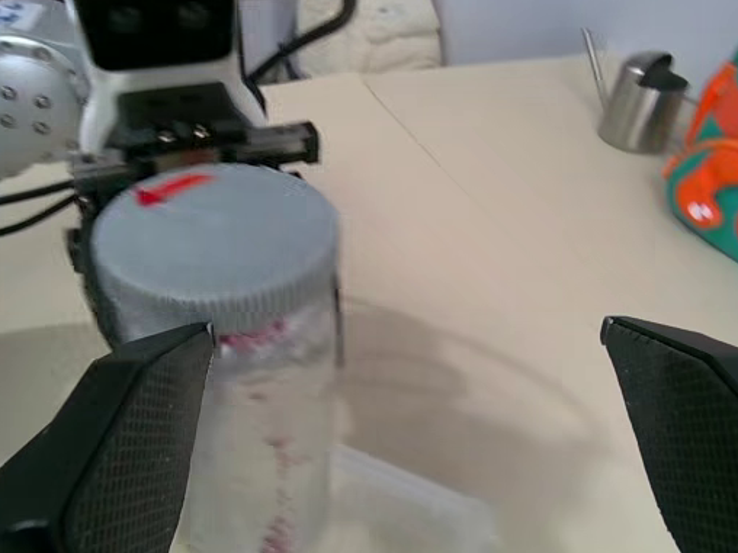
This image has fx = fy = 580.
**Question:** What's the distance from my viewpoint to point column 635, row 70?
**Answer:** 574 millimetres

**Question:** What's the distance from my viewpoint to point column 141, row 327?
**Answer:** 110 millimetres

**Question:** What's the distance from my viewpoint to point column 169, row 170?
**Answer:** 164 millimetres

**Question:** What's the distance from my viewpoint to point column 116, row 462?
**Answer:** 65 millimetres

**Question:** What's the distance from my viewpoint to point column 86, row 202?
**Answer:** 166 millimetres

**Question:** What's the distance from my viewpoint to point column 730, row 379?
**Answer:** 71 millimetres

